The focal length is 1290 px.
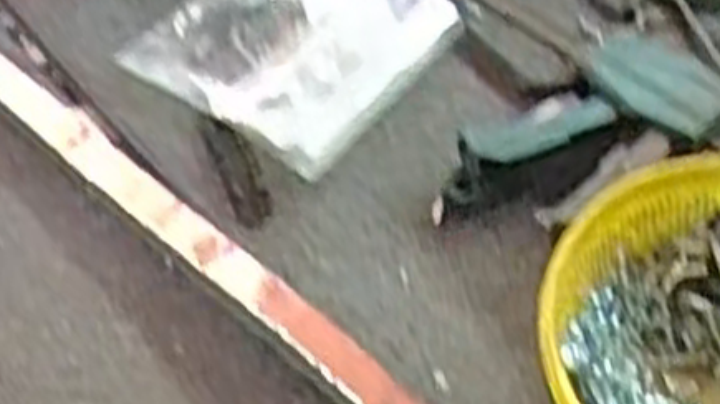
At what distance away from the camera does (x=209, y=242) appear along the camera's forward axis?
62.1 centimetres

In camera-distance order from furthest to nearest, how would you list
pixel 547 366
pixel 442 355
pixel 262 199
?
pixel 262 199
pixel 442 355
pixel 547 366

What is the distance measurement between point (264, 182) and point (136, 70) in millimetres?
103

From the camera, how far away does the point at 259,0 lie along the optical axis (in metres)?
0.708

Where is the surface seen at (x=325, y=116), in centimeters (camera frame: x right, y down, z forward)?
(-1.8, -4.4, 67.1)

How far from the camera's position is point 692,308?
0.577 metres

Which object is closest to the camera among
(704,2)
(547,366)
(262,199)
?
(547,366)

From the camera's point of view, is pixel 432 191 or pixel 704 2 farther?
pixel 704 2

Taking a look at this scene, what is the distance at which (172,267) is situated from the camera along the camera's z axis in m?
0.616

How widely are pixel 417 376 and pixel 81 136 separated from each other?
21.0 centimetres

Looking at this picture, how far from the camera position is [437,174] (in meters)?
0.639

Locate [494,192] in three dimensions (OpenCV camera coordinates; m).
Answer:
(0.066, -0.004, 0.628)

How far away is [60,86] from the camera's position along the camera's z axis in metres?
0.707

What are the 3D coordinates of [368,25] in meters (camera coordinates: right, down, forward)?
(0.005, -0.093, 0.684)

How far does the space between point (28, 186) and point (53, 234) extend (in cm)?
3.4

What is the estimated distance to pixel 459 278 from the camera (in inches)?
23.75

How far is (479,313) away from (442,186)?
7.7cm

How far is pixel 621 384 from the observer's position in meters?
0.555

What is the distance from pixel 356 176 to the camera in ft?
2.116

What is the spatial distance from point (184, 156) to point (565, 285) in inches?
9.07

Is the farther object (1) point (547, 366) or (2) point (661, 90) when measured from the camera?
(2) point (661, 90)

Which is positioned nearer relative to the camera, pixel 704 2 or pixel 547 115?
pixel 547 115

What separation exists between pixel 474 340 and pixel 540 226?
6.3 cm
